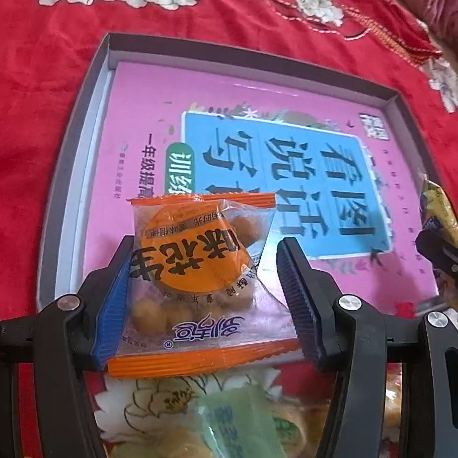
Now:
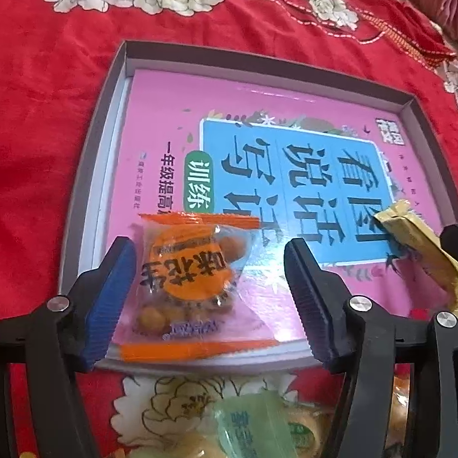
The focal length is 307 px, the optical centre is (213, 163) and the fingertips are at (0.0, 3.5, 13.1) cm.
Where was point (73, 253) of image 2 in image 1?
[52, 243]
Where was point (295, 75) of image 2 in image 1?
[279, 69]
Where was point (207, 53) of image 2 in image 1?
[190, 46]
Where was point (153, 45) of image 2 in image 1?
[136, 38]
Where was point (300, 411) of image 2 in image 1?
[285, 406]
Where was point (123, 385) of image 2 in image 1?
[104, 380]
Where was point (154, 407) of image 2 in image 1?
[136, 402]
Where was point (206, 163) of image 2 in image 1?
[188, 155]
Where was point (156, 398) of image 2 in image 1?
[138, 393]
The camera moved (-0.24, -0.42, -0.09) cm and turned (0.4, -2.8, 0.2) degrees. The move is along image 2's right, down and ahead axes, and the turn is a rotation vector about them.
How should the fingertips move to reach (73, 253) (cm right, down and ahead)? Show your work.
Same point in image 1: (52, 243)
Lens distortion: too large to triangulate
Depth ≈ 14.0 cm
Right of the camera ≈ -7.1 cm
Down from the camera ≈ 4.6 cm
From the fingertips = (right, down, depth) - fingertips = (-7.1, 4.6, 14.0) - (0.0, 3.5, 13.1) = (-7.1, 1.1, 0.9) cm
Between the fingers? no
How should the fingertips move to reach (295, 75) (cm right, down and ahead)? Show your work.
Same point in image 1: (279, 69)
Lens distortion: small
With the camera's turn undone = (279, 69) rotated by (-0.4, 2.8, -0.2) degrees = (294, 70)
Disparity in y = 70 - 75 = -5 px, too small to triangulate
Depth ≈ 26.0 cm
Right of the camera ≈ 7.4 cm
Down from the camera ≈ -7.9 cm
From the fingertips = (right, down, depth) - fingertips = (7.4, -7.9, 26.0) - (0.0, 3.5, 13.1) = (7.4, -11.4, 12.9) cm
Between the fingers? no
